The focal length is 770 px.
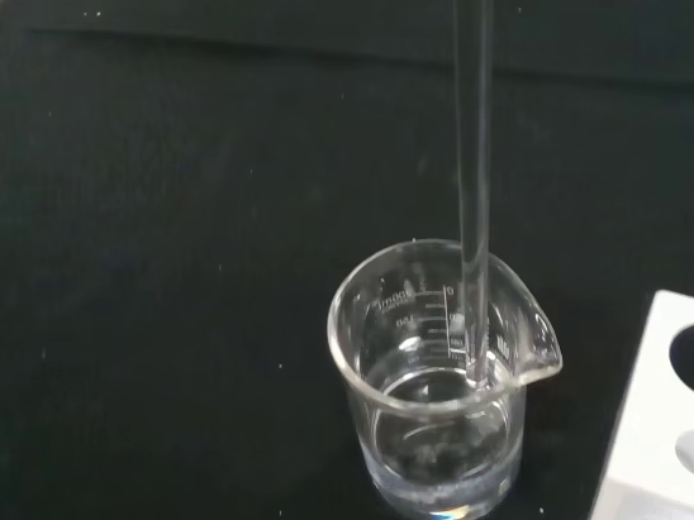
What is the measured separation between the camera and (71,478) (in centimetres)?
34.0

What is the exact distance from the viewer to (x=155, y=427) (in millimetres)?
351

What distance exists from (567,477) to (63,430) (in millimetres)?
222

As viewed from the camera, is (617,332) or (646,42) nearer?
(617,332)

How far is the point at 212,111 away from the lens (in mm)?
484

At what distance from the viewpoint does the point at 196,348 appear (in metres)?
0.374

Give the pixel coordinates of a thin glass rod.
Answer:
(474, 172)

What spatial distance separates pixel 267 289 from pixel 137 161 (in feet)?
0.436

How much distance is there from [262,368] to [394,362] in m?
0.078

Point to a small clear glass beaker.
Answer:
[441,383]

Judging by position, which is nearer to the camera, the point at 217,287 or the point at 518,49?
the point at 217,287

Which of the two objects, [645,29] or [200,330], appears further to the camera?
[645,29]

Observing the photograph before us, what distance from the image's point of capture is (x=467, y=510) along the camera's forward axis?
0.300 m

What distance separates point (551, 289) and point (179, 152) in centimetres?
23.3

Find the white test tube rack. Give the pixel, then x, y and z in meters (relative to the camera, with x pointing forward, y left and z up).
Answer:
[685,457], at (0.226, -0.099, -0.058)

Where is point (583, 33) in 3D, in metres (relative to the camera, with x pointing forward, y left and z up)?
(0.487, -0.148, 0.143)

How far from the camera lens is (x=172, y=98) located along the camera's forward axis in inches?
19.58

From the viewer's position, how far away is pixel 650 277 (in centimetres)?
36.8

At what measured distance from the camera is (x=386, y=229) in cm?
40.7

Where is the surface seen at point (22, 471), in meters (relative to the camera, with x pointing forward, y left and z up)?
(0.346, 0.143, -0.093)
